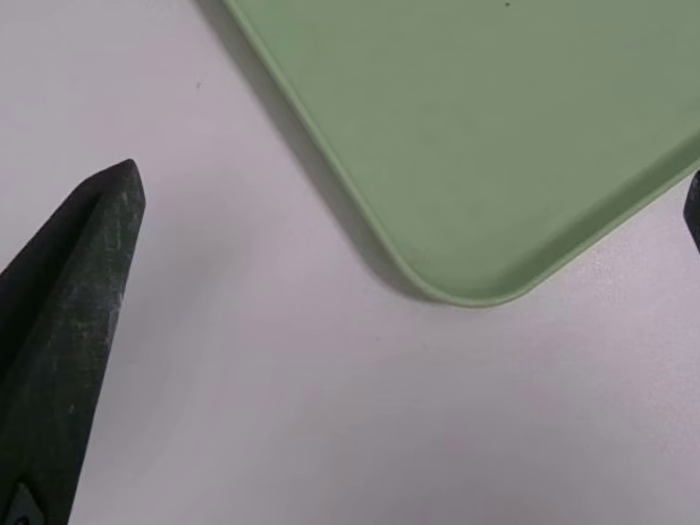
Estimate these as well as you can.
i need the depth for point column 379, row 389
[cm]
25.7cm

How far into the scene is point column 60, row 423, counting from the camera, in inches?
3.5in

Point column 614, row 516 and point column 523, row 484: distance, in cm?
3.8cm

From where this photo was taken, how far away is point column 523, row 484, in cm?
26.6cm

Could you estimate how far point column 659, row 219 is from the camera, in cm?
27.2cm

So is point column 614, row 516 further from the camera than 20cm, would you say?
yes

